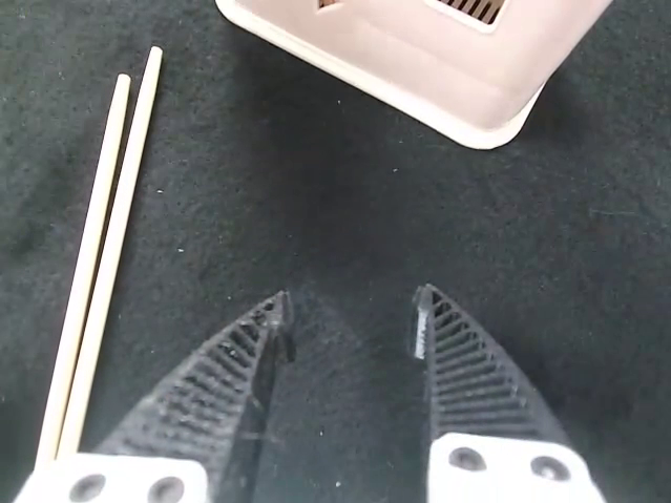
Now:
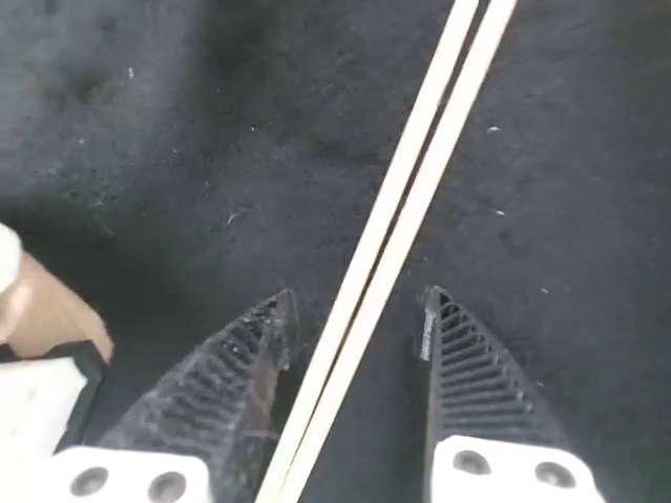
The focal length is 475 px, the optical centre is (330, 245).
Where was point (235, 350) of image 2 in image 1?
on the gripper
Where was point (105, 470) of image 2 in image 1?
on the gripper
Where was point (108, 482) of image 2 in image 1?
on the gripper
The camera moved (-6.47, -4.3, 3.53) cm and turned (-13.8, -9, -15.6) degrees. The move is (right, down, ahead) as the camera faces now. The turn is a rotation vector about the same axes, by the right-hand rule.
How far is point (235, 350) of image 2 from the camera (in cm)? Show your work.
Match in image 1: it moves with the camera, so can't triangulate
Estimated depth ≈ 10.7 cm
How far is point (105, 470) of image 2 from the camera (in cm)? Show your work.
Match in image 1: it moves with the camera, so can't triangulate
Estimated depth ≈ 7.6 cm
